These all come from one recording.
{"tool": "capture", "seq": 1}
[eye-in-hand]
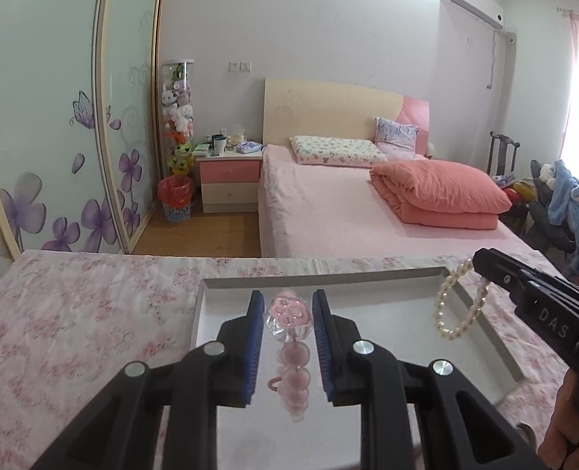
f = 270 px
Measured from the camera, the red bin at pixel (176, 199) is 5.6 ft away.
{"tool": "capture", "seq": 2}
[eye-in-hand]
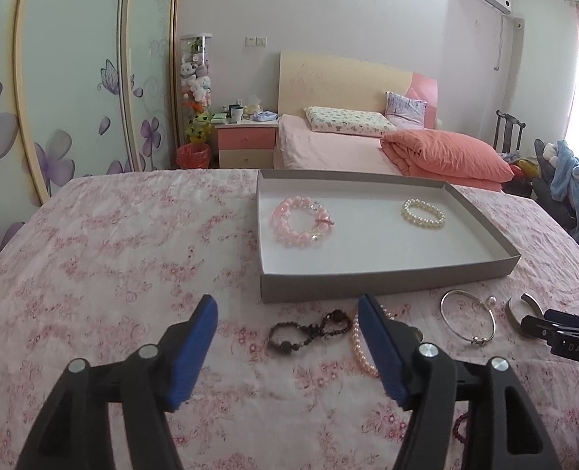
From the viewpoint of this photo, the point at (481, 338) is 0.6 ft away.
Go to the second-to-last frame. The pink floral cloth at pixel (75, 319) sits 0.8 ft from the camera.
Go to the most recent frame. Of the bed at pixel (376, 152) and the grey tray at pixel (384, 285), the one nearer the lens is the grey tray.
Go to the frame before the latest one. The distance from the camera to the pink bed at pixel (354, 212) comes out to 3.9 ft.
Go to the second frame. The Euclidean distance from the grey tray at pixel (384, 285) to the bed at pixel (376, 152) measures 4.8 ft.
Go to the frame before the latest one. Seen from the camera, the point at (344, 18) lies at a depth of 5.1 ft.
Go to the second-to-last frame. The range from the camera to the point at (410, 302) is 1.0 ft.
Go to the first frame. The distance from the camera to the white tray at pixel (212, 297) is 0.9 ft.
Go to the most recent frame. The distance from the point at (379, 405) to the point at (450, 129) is 9.7 ft.
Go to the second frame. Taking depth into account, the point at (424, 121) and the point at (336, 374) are 8.2 ft apart.
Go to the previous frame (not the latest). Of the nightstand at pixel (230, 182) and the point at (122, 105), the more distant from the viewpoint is the nightstand at pixel (230, 182).
